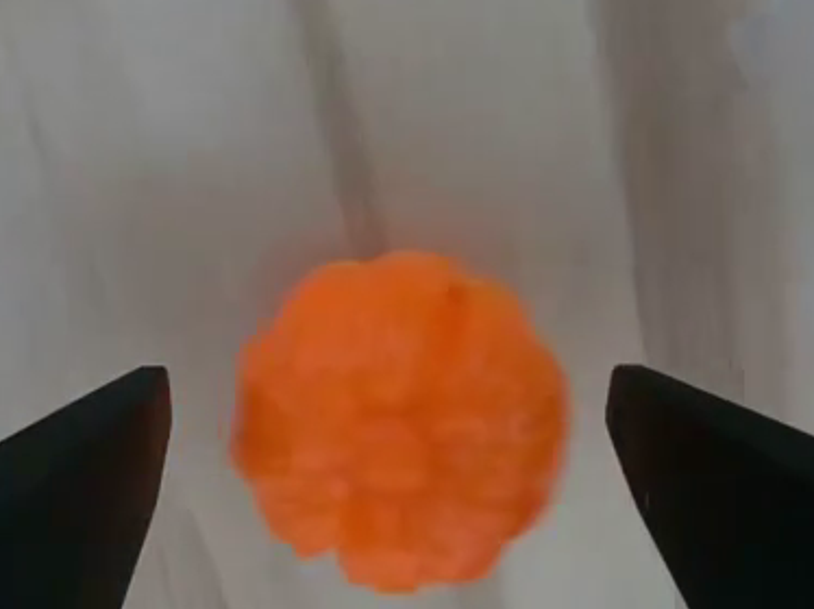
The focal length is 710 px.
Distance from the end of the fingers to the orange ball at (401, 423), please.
Estimated at 1.7cm.
